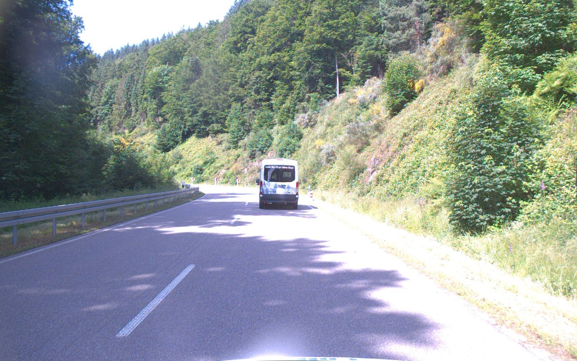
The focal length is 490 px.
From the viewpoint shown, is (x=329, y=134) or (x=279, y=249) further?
(x=329, y=134)

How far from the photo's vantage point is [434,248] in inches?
417

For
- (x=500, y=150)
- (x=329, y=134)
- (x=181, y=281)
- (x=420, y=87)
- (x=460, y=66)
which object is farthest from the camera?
(x=329, y=134)

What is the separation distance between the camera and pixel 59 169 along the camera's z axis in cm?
2489

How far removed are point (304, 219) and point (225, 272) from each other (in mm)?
11062

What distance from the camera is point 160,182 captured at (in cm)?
4978

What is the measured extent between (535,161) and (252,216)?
1091cm

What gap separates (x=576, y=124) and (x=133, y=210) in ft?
57.4

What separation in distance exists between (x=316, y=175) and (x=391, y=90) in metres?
17.2

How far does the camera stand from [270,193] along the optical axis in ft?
77.9

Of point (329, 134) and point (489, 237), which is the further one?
point (329, 134)

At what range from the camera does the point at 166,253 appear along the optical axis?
998 cm

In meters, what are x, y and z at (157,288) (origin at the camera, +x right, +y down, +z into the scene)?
(-1.89, 1.47, 6.75)

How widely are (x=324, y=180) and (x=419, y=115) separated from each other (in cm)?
1863

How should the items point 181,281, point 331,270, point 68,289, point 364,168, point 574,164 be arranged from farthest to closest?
1. point 364,168
2. point 574,164
3. point 331,270
4. point 181,281
5. point 68,289

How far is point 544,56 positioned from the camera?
18.1m

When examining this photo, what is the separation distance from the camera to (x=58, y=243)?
11.7m

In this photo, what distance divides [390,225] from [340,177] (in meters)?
25.8

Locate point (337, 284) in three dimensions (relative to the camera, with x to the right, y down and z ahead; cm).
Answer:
(64, 149, 712)

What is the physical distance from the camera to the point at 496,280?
24.0 feet

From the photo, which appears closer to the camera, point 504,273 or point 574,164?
point 504,273

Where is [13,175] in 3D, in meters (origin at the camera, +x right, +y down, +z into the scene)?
(-12.91, -0.10, 22.38)

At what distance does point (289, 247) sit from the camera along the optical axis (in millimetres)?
10941
